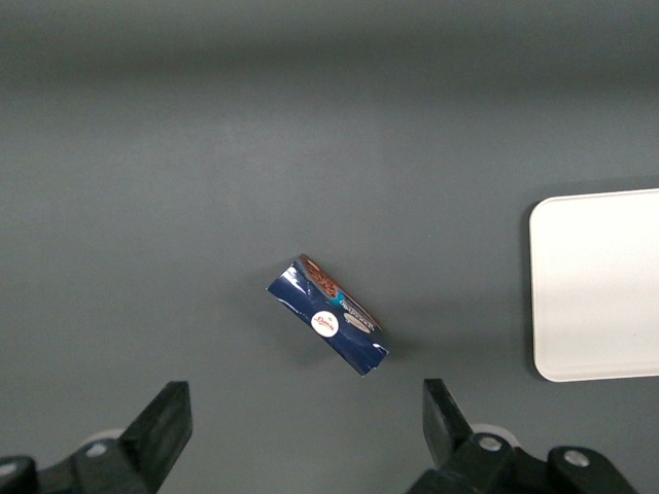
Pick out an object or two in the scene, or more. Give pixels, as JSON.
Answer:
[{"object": "box", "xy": [327, 328]}]

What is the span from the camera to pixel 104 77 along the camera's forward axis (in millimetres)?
522

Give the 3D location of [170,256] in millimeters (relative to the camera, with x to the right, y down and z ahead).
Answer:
(-224, 6, 550)

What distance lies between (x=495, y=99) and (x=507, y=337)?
1.053 ft

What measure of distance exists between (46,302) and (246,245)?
0.977 feet

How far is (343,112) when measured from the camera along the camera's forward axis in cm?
51.9

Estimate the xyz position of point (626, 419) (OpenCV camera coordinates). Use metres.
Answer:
(0.416, 0.237, 0.563)

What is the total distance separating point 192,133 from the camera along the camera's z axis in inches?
20.83

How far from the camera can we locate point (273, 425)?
58.3cm

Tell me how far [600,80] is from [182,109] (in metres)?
0.54

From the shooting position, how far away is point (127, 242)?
1.797 ft

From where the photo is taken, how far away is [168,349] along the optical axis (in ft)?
1.87

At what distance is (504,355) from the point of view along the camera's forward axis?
0.56 m

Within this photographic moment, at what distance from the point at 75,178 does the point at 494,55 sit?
0.57 meters

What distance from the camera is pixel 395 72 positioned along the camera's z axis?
1.674ft
